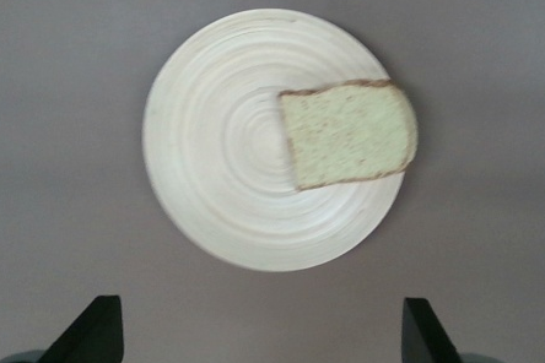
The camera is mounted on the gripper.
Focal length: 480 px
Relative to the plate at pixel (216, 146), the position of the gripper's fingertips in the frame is lower.
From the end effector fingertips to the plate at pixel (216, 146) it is 43 cm.
